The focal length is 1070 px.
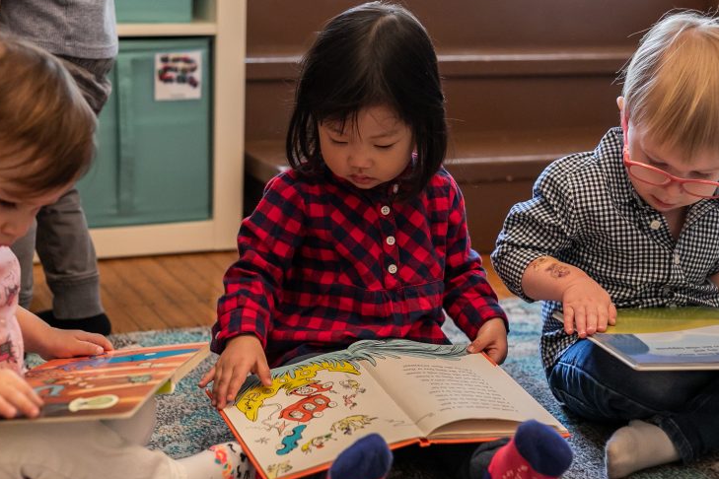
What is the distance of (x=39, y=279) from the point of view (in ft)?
5.78

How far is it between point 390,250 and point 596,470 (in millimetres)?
316

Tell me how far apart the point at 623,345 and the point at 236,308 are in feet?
1.31

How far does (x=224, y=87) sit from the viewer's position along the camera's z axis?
6.29 ft

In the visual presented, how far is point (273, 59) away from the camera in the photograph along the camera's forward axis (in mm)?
2063

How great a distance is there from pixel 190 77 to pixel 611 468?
3.60 feet

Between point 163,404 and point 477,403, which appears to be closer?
point 477,403

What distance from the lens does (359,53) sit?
1067 mm

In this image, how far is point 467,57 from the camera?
2.23m

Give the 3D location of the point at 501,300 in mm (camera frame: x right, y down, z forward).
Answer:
(228, 97, 1733)

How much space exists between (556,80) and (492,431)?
1458 millimetres

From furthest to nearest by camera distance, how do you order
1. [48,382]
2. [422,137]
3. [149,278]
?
1. [149,278]
2. [422,137]
3. [48,382]

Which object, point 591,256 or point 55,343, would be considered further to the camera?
point 591,256

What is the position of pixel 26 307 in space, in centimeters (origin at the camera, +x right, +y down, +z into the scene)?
(-49, 10, 155)

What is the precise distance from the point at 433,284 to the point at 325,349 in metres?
0.14

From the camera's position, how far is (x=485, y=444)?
1.05 metres

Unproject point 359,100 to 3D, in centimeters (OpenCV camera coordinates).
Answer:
(0, -14, 106)

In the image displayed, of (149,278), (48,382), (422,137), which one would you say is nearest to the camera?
(48,382)

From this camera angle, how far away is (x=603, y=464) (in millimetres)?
1145

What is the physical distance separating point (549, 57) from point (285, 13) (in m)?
0.58

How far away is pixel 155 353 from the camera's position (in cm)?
102

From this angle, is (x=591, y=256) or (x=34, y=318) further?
(x=591, y=256)

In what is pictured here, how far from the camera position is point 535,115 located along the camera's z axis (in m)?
2.35
